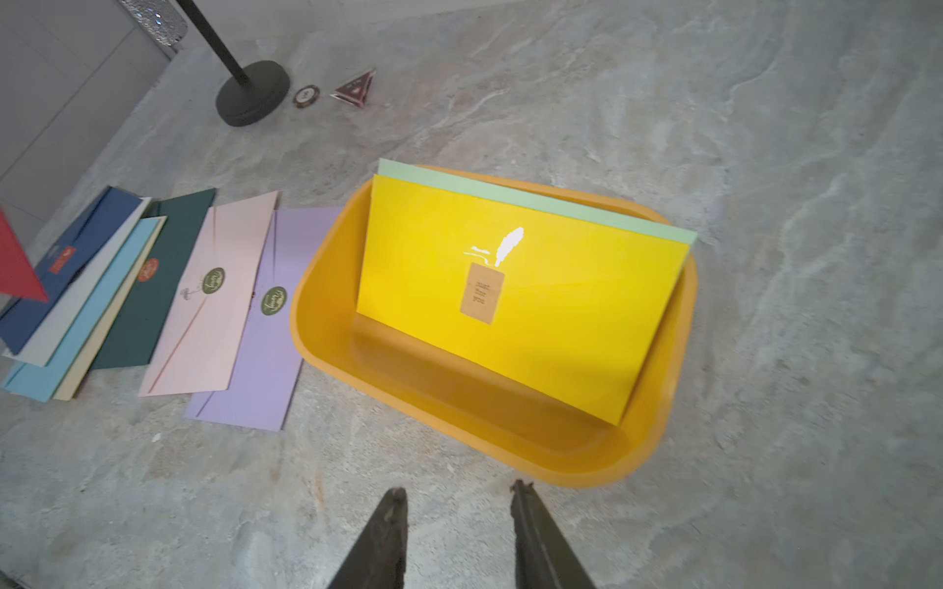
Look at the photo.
Question: If you cut the picture in two and binned the half with the lilac envelope located at <250, 403>, which half, left or right, did you bin? Return JSON.
Answer: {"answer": "left"}

Question: A scanner reads this picture one horizontal line at a time, beginning with the bottom line. Which of the lilac envelope located at <250, 403> or the bright yellow paper envelope located at <538, 293> does it reach first? Return JSON.
Answer: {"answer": "the lilac envelope"}

Question: In this frame rotated by 180 degrees, is the lilac envelope located at <250, 403> to the right or left of the bright yellow paper envelope located at <538, 293>? Return JSON.
Answer: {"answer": "right"}

Question: Suppose the gripper picks items starting from the bottom of the frame and working up. Which of the lilac envelope located at <250, 403> or the bright yellow paper envelope located at <538, 293> does it pick second? Return JSON.
Answer: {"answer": "the bright yellow paper envelope"}

